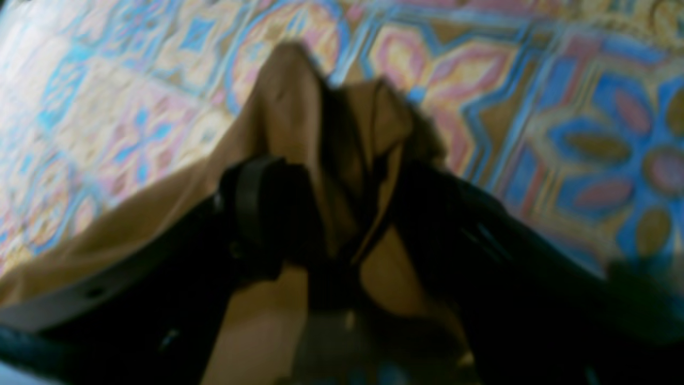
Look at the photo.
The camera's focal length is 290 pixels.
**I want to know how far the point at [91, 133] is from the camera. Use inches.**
About 9.2 in.

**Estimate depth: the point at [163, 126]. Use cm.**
About 20.1 cm.

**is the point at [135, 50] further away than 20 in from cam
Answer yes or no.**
No.

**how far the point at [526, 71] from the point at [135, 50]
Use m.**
About 0.271 m.

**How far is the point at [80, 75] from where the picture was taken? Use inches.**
About 10.2 in.

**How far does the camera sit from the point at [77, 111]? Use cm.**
About 25.0 cm.

